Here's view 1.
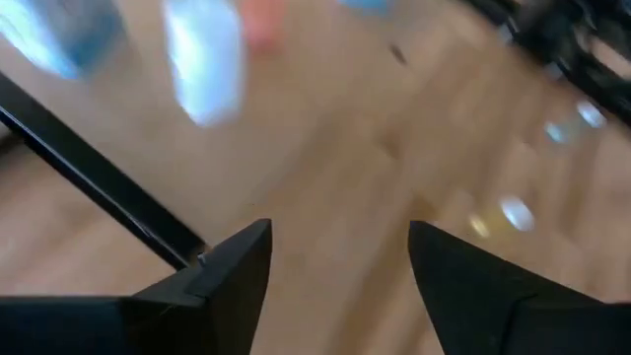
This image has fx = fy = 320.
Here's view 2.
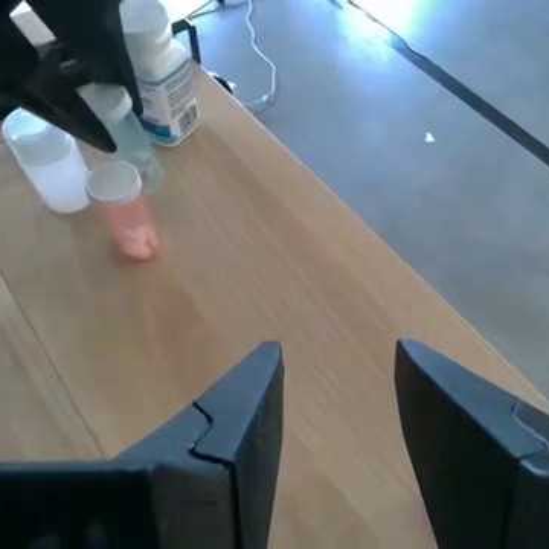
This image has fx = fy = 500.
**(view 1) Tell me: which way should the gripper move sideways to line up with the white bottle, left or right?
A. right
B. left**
B

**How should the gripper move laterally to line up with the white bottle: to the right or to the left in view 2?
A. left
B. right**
A

